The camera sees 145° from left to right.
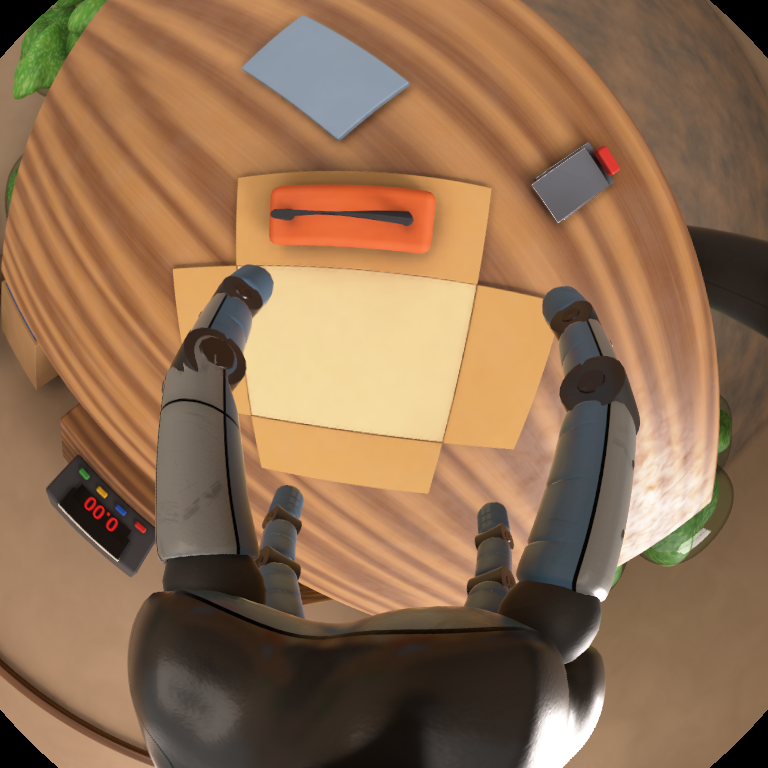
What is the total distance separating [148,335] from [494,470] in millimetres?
460

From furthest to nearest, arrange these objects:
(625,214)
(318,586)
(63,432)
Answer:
(63,432), (318,586), (625,214)

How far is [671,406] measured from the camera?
27.5 cm

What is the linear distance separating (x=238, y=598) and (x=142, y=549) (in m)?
1.26

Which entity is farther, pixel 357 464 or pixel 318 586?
pixel 318 586

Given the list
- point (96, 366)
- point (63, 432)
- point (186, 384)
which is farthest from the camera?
point (63, 432)

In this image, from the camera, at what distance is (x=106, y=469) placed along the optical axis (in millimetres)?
739

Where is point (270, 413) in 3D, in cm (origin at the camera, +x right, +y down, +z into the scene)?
(-12.8, 3.3, 32.6)

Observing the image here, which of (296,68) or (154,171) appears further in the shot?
(154,171)

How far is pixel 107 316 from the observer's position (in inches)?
11.28

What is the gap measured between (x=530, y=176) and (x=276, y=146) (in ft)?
0.72

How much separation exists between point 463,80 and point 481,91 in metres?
0.02

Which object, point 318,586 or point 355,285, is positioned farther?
point 318,586

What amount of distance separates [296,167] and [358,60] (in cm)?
11.4

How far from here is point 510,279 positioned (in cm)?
23.8

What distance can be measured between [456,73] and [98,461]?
134.6cm

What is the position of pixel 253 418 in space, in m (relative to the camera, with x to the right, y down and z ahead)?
(-0.152, 0.040, 0.330)

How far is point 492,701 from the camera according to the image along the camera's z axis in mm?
15

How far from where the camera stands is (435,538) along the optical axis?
1.370 ft

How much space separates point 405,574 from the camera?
0.48 metres

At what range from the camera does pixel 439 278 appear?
0.795 ft

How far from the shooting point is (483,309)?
0.25 meters

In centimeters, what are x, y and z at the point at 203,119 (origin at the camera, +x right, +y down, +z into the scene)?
(-17.6, -25.7, 17.7)
